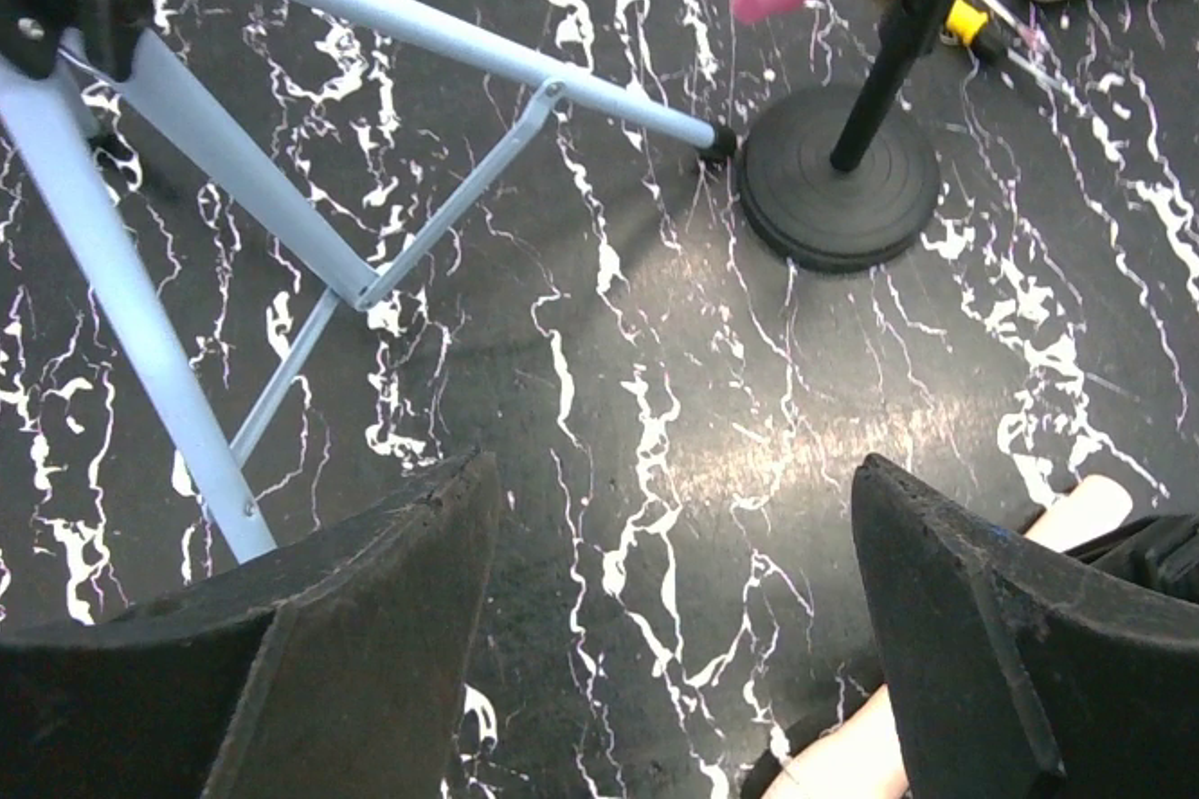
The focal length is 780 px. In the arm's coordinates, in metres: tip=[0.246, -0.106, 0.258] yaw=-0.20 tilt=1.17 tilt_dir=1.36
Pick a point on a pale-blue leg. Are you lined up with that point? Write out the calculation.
Pale-blue leg: at (33, 107)
Spot straight below the gripper: (664, 555)
Offset right in the image ≈ -0.148 m
Offset up in the image ≈ 0.083 m
Image right, in the arm's axes = (cos(yaw), sin(yaw)) = (cos(-0.20), sin(-0.20)) = (0.980, -0.199)
Image up, in the arm's axes = (-sin(yaw), cos(yaw)) = (0.199, 0.980)
Move = offset right × image right + offset up × image up = -0.148 × (0.980, -0.199) + 0.083 × (0.199, 0.980) = (-0.129, 0.111) m
Goal = tip + move = (0.246, -0.106) + (-0.129, 0.111) = (0.117, 0.005) m
Distance to move = √((-0.129)² + 0.111²) = 0.170 m
Lined up (within 0.02 m)? 0.170 ≥ 0.02, so no
